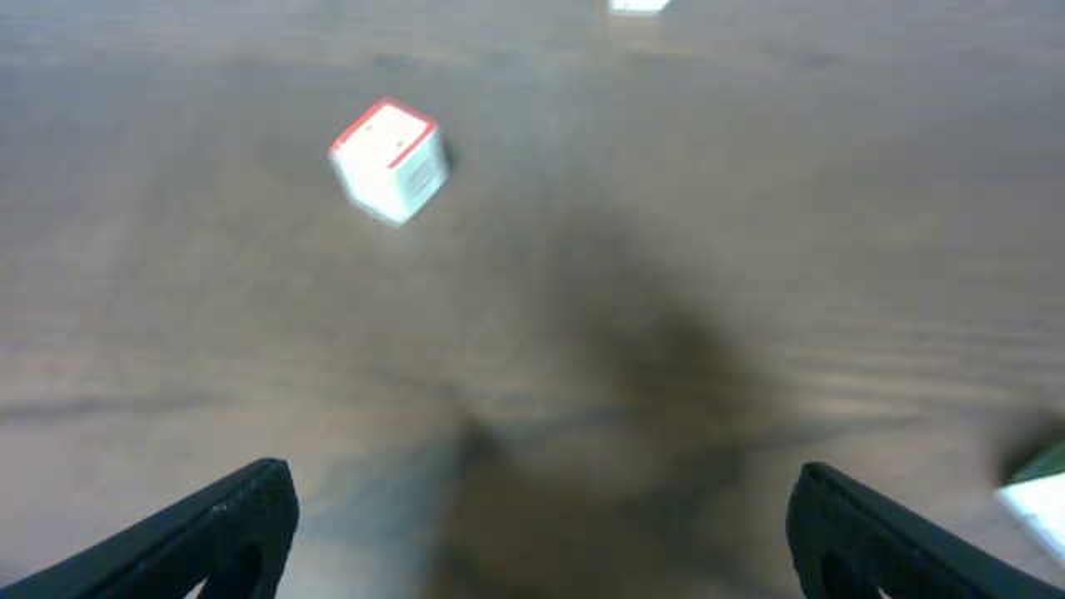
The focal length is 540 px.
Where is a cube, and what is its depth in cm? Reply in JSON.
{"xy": [386, 155], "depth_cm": 20.7}
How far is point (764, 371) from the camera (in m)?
0.193
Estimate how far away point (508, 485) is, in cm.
17.7
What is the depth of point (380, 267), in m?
0.219
